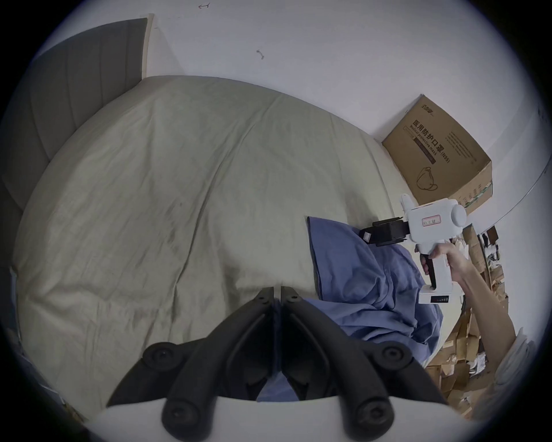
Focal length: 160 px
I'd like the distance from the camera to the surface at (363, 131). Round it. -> 0.83 metres
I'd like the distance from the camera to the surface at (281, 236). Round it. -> 0.26 metres
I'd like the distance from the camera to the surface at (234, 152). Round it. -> 0.31 metres
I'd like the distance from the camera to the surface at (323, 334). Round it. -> 0.06 metres
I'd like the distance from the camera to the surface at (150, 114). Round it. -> 0.29 metres
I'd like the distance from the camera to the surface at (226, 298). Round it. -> 0.18 metres
